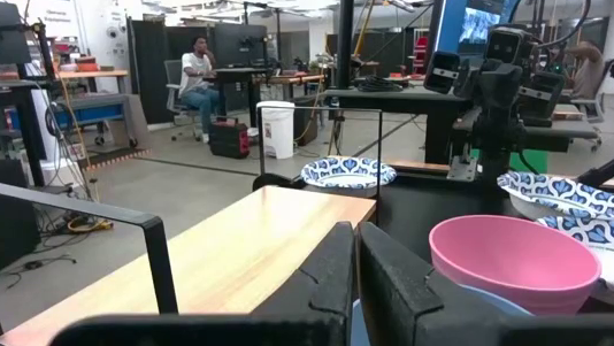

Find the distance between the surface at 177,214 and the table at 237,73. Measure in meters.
It's about 2.37 meters.

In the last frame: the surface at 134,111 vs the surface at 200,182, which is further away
The surface at 134,111 is more distant.

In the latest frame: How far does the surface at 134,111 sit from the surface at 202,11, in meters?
It comes to 1.79 meters.

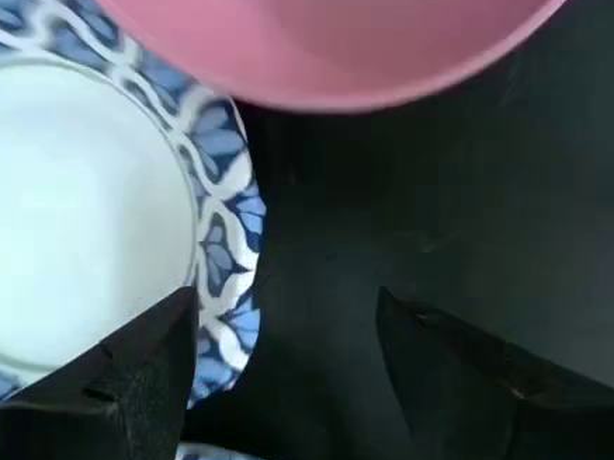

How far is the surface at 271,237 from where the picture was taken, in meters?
Somewhere near 0.19 meters.

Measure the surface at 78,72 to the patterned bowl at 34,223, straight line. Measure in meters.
That's roughly 0.06 meters.

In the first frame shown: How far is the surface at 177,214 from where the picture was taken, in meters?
The depth is 2.86 meters.

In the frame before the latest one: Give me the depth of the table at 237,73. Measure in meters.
Approximately 4.65 meters.

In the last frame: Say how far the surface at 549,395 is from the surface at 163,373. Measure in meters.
~0.06 meters

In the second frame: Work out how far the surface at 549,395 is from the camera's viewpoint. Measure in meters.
It's about 0.06 meters away.

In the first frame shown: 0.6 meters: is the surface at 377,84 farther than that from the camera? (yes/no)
Yes.

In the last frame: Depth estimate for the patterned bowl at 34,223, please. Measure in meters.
Looks like 0.18 meters.

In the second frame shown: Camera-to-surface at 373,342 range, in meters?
0.20 meters, roughly.

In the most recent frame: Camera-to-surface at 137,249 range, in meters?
About 0.18 meters from the camera.

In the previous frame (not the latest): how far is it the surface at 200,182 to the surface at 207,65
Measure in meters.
About 1.91 meters, straight-line.

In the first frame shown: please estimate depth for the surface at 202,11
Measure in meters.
Looks like 5.39 meters.

